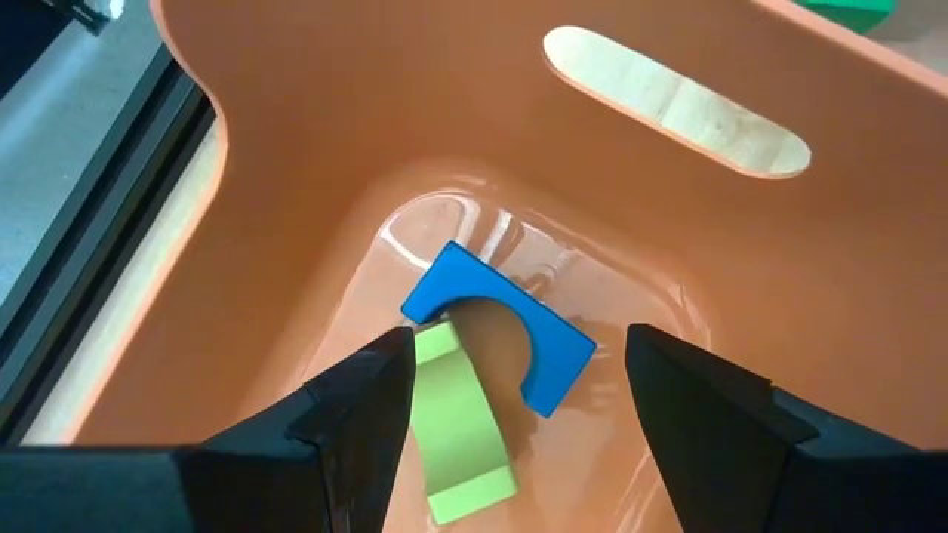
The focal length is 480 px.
Operator: To head to the green block at pixel (465, 464), should the blue arch at pixel (459, 279) move down or up in the image?
[A] up [B] down
Robot: [B]
Operator: Horizontally in the frame, is the blue arch at pixel (459, 279) to the right or left of the hand?
[A] right [B] left
Robot: [B]
Operator: with the green block at pixel (465, 464) stationary, does the gripper need to move left to line up with it?
[A] Yes [B] No
Robot: [A]
Operator: Would a 50 mm advance of the gripper leave its fingertips short of the spot where they're even with the green block at pixel (465, 464)?
[A] No [B] Yes
Robot: [A]
